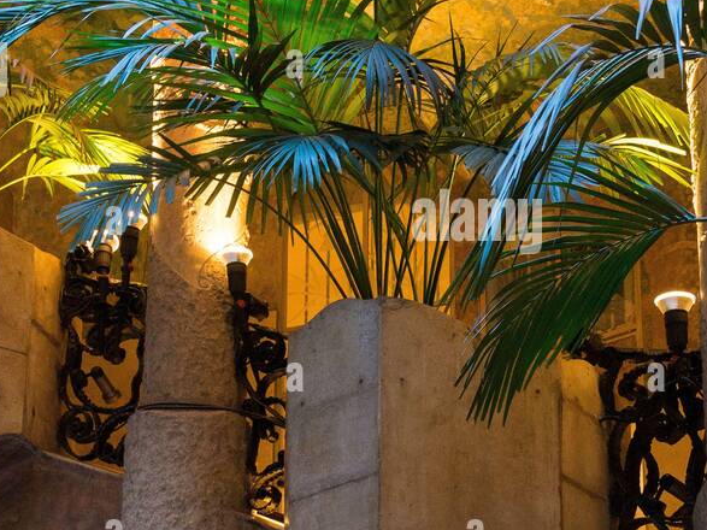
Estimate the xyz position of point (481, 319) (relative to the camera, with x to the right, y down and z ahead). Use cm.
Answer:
(31, 13, 458)

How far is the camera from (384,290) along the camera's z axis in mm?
5936

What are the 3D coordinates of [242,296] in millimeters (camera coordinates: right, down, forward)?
(-408, 118, 6998)

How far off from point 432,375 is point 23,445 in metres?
2.12

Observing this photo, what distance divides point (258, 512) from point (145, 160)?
1.63 m

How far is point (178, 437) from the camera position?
6.78 metres

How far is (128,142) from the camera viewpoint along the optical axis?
756 centimetres

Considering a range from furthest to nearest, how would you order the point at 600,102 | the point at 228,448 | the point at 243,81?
1. the point at 228,448
2. the point at 243,81
3. the point at 600,102

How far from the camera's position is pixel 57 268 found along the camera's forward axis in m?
7.67

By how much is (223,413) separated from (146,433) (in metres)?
0.28

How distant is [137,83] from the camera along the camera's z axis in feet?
18.8

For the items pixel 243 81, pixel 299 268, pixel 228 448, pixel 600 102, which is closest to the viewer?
pixel 600 102

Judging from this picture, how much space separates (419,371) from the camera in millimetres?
5665

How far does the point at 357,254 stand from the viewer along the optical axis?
5.94 metres

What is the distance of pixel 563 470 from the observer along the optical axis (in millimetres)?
5833

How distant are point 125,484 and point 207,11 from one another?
193cm

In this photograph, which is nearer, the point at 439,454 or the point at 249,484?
the point at 439,454

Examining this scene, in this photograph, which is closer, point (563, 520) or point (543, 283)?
point (543, 283)

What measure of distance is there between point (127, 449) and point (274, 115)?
177 cm

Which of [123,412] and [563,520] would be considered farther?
[123,412]

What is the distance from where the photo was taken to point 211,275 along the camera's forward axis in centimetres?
706

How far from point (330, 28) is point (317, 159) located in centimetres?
61

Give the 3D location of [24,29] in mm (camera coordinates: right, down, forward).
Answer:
(-952, -683, 5544)
